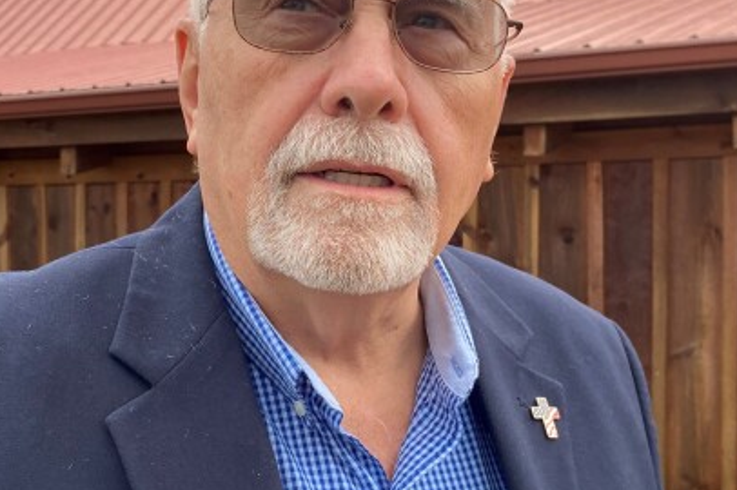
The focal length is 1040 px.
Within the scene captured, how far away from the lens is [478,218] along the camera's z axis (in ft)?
17.1

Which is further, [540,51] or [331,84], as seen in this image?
[540,51]

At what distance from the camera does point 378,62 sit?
1.23 meters

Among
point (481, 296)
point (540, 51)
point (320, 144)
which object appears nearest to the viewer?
point (320, 144)

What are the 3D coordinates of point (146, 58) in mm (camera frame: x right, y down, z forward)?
(-1354, -1132, 6359)

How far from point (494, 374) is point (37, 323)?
0.59 m

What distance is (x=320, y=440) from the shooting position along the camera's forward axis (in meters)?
1.21

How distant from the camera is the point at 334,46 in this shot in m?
1.24

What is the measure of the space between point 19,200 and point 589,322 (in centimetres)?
536

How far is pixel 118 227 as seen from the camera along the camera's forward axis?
6.06m

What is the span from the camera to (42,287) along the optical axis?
1182 millimetres

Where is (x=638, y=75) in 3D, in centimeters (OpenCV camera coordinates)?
(114, -71, 437)

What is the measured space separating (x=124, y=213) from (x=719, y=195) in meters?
3.30

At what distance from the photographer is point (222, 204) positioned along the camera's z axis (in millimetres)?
1276

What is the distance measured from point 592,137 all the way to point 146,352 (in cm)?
406

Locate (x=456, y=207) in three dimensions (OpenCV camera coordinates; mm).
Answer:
(113, -47, 1328)

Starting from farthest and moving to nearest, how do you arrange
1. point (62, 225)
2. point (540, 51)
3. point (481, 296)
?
1. point (62, 225)
2. point (540, 51)
3. point (481, 296)

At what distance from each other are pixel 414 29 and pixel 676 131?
12.2 ft

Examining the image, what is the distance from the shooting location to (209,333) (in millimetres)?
1177

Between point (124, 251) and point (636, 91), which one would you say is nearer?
point (124, 251)

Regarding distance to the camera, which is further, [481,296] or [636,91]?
[636,91]

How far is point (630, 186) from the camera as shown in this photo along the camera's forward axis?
16.0ft

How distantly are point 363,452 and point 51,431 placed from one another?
1.17 ft
